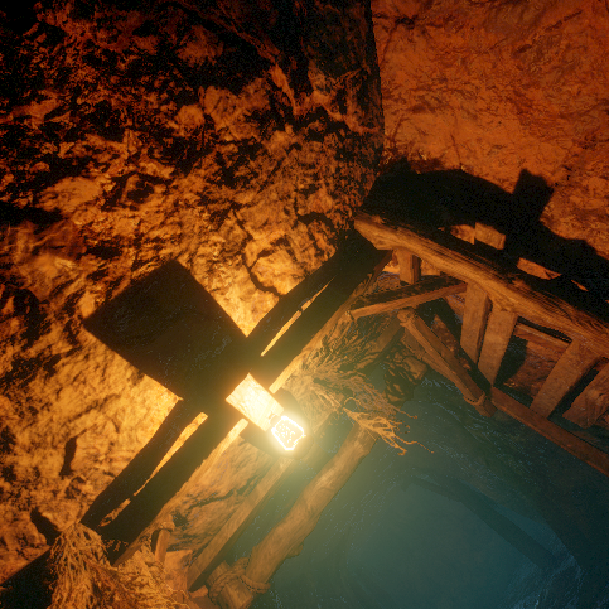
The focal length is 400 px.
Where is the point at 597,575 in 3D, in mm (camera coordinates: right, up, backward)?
(5430, -5001, -7918)

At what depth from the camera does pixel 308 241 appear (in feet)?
12.1

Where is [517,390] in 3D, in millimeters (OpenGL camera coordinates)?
(2832, -1120, -5496)

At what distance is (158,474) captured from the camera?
3549mm

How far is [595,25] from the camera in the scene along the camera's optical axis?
2.17m

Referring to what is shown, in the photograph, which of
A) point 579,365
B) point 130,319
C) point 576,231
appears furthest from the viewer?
point 579,365

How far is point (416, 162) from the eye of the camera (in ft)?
12.5

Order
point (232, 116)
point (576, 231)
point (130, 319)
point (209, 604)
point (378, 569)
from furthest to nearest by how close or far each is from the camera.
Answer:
point (378, 569)
point (209, 604)
point (576, 231)
point (130, 319)
point (232, 116)

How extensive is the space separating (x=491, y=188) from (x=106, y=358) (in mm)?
3363

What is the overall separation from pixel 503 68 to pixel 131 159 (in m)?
2.54

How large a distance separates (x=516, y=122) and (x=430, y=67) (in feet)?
2.55

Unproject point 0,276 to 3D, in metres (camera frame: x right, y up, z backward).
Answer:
(-1.43, 0.14, -1.87)

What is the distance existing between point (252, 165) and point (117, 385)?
1.84 metres

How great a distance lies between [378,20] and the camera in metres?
2.95

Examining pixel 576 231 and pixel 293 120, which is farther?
pixel 576 231

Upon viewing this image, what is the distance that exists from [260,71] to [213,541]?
16.5ft

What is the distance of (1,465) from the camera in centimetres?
252

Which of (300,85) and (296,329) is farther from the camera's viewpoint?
(296,329)

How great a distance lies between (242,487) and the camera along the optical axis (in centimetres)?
520

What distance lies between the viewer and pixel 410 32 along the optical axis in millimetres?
2903

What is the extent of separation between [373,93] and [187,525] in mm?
4825

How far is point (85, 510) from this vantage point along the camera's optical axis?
129 inches

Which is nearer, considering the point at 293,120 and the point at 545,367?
the point at 293,120
